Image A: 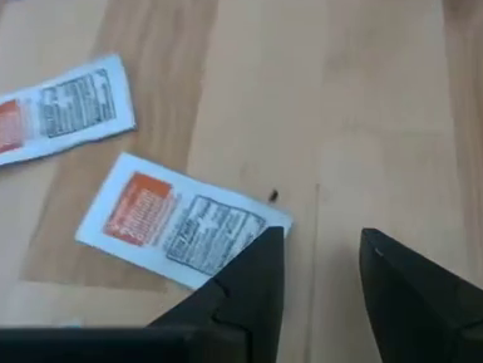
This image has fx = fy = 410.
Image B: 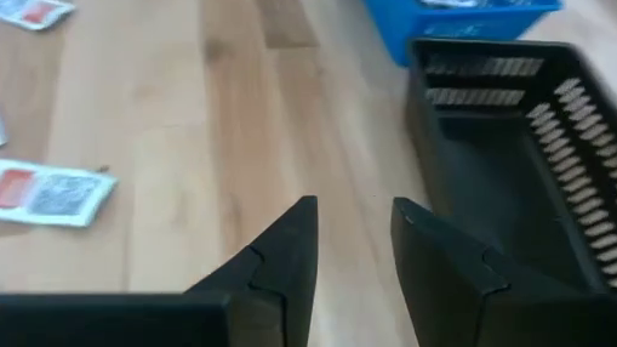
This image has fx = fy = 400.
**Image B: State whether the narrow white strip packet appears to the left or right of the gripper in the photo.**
left

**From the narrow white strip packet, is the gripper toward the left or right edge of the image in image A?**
right

